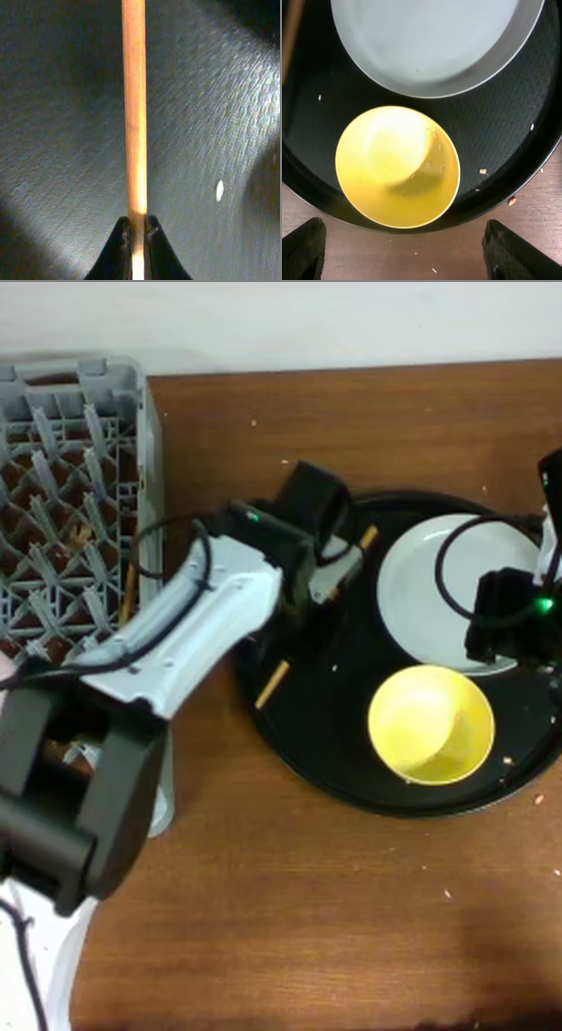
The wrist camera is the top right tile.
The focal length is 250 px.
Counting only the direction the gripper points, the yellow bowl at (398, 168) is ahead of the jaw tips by 17.4 cm.
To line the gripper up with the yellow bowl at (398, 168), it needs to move 0.6 cm left.
